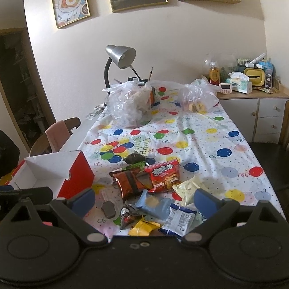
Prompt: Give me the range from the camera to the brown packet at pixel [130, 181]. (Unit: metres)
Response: 0.406 metres

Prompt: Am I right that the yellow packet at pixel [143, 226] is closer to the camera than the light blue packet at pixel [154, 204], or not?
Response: yep

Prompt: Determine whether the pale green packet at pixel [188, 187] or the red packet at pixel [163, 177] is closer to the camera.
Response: the pale green packet

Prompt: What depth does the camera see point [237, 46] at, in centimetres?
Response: 90.5 centimetres

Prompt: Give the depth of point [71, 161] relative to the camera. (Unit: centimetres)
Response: 48.6 centimetres

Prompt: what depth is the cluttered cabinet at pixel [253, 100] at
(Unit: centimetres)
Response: 80.4 centimetres

